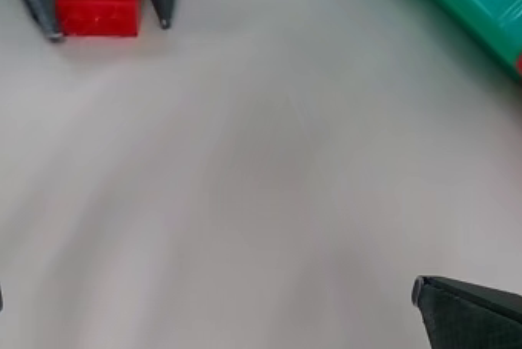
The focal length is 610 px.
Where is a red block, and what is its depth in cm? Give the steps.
Pixel: (95, 3)
Endpoints: (56, 5), (138, 5)
Span in pixels = 138 - 56 = 82 px
Real span ≈ 3.2 cm
Depth = focal length × real span / span in pixels = 610 × 3.2 / 82 = 23.8 cm
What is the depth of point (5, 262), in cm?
18.8
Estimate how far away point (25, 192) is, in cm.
20.3
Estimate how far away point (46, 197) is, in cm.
20.3
